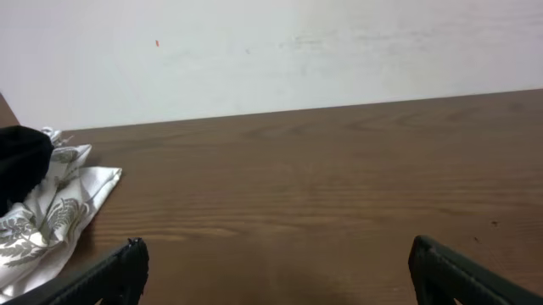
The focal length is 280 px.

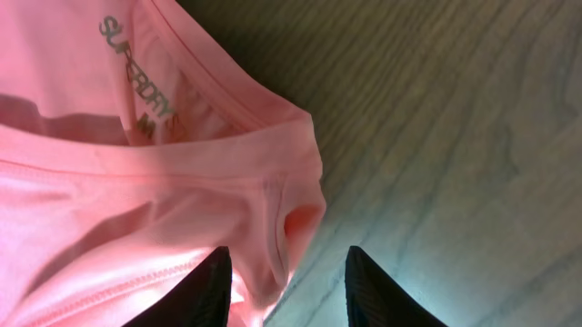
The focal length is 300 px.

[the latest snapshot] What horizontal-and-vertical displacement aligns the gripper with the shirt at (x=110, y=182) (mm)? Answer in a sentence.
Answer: To line the gripper up with the shirt at (x=110, y=182), it should move 77 millimeters left and 11 millimeters up.
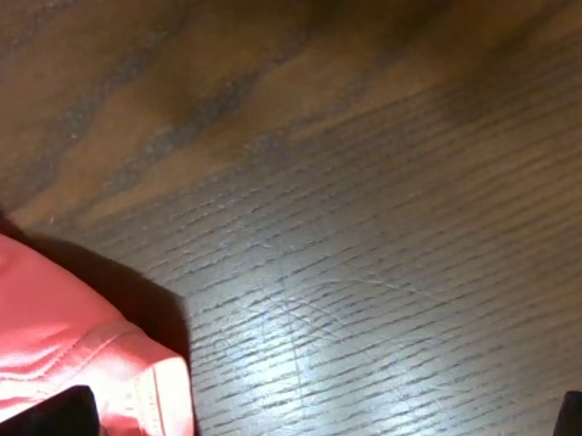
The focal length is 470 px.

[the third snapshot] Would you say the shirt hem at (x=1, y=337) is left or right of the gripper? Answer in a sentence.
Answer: Relative to the end effector, the shirt hem at (x=1, y=337) falls on the left.
